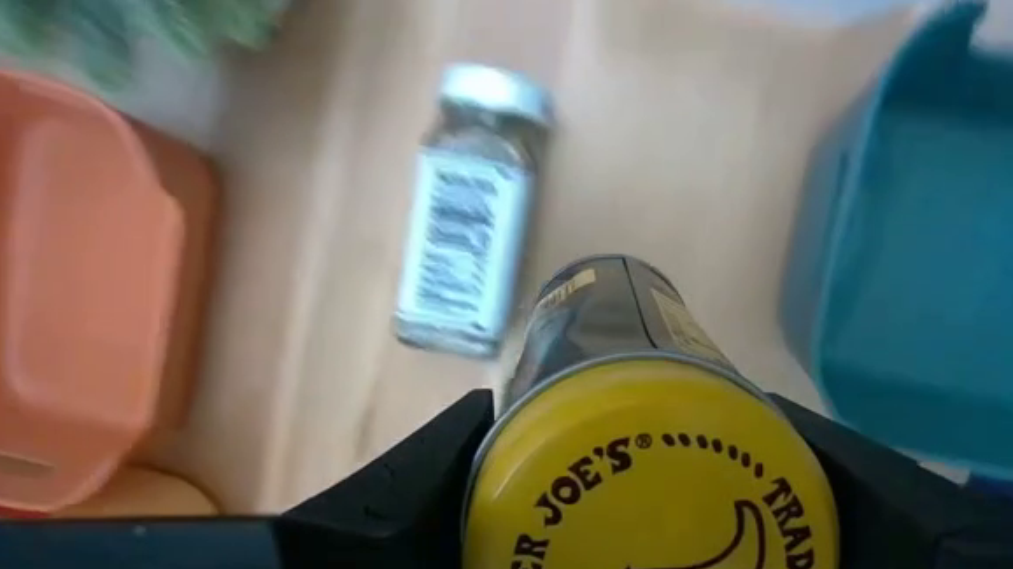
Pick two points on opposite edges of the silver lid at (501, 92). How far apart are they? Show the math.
Real size: about 4.1 cm
Edges: (442, 77), (550, 105)
Apparent size = sqrt((550 - 442)^2 + (105 - 77)^2) = 112 px
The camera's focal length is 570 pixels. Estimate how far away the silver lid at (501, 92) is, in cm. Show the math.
Depth = focal length * real size / apparent size = 570 * 4.1 / 112 = 20.9 cm
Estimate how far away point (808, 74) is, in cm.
24.1
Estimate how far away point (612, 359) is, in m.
0.071
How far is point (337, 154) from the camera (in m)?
0.249
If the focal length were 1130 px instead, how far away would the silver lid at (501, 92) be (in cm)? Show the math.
Depth = focal length * real size / apparent size = 1130 * 4.1 / 112 = 41.4 cm
